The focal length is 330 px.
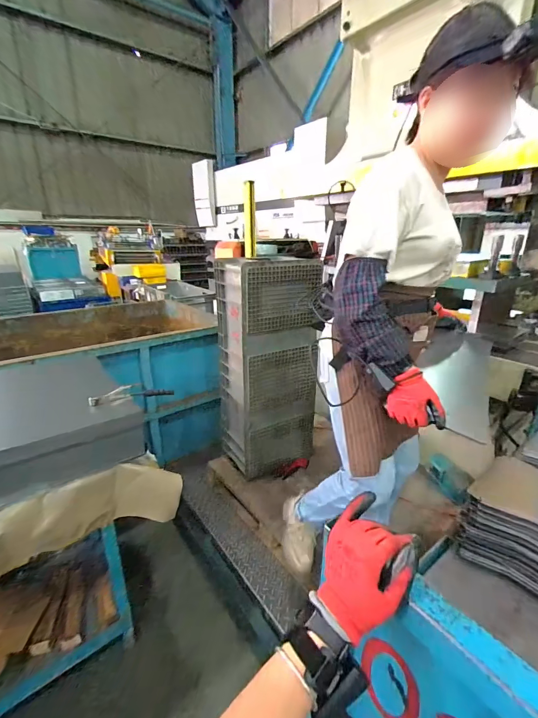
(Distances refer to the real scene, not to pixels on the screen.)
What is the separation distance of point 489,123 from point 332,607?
89.4 centimetres

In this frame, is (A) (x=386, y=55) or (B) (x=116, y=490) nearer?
(B) (x=116, y=490)

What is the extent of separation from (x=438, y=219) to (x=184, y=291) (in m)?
2.266

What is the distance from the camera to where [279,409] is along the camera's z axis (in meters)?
1.481

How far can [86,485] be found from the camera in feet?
2.817

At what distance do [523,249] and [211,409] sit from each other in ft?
6.246

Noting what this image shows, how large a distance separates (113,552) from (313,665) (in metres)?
0.903

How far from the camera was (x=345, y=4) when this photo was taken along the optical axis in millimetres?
1355

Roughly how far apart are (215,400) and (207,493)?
61.0cm

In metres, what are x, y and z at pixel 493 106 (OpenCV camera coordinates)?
(0.441, -0.496, 0.657)

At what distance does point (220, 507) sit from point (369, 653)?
0.989m

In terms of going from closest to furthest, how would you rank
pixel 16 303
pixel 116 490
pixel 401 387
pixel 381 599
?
pixel 381 599 < pixel 401 387 < pixel 116 490 < pixel 16 303

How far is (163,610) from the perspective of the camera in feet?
3.963

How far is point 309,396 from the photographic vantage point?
5.167ft

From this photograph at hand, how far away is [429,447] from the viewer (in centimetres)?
150.3

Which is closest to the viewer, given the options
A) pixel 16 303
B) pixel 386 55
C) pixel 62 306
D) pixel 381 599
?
pixel 381 599

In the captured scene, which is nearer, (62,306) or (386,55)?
(386,55)

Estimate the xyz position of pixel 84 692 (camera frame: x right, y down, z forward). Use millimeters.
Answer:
(-543, 982, 985)

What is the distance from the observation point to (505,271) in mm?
1542

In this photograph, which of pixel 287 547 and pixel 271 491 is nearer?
pixel 287 547

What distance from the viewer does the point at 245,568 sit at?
1183mm

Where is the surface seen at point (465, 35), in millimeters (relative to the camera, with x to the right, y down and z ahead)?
(374, -616, 637)

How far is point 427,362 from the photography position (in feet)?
3.654
